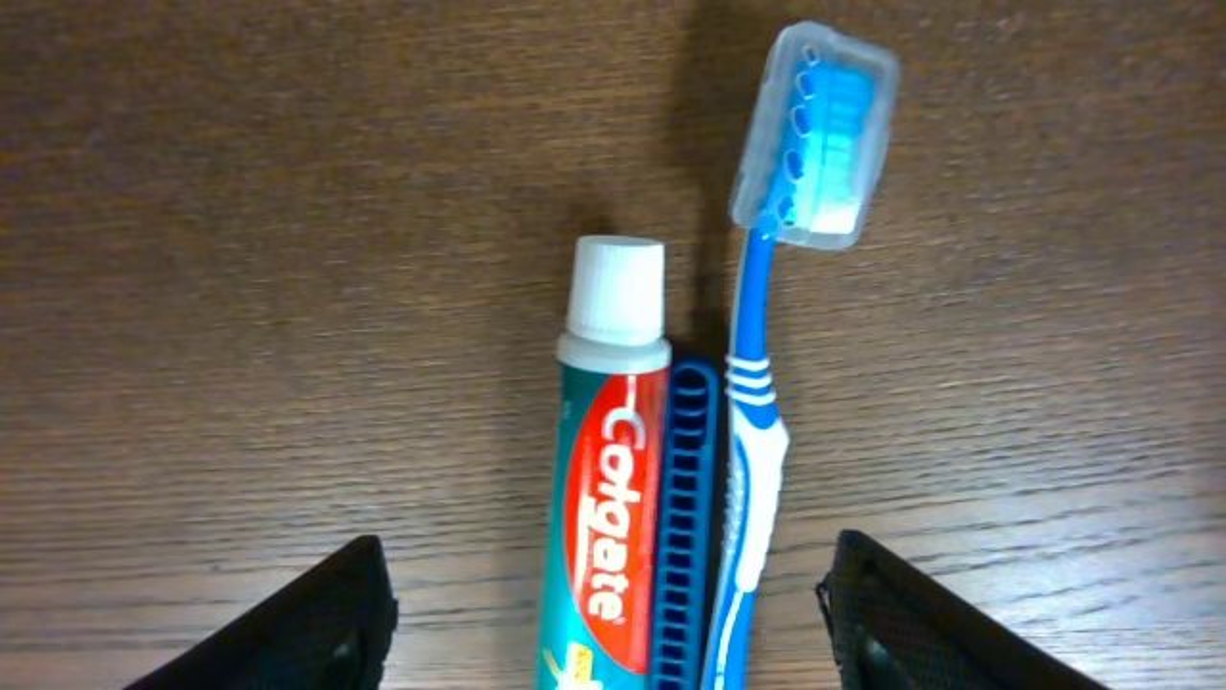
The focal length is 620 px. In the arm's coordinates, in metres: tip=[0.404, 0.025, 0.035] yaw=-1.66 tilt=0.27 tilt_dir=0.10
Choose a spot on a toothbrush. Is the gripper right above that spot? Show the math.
Toothbrush: at (818, 131)
Going straight down, the gripper lands at: (616, 501)
Gap right in the image ≈ 0.034 m
Gap up in the image ≈ 0.067 m
Image right, in the arm's axes = (cos(yaw), sin(yaw)) = (cos(-1.66), sin(-1.66)) = (-0.089, -0.996)
Image up, in the arm's axes = (-sin(yaw), cos(yaw)) = (0.996, -0.089)
Move = gap right · image right + gap up · image up = 0.034 · (-0.089, -0.996) + 0.067 · (0.996, -0.089) = (0.064, -0.040) m
Goal = tip + move = (0.404, 0.025) + (0.064, -0.040) = (0.468, -0.015) m
Length of the move = √(0.064² + (-0.040)²) = 0.075 m
Lined up (within 0.02 m)? 0.075 ≥ 0.02, so no
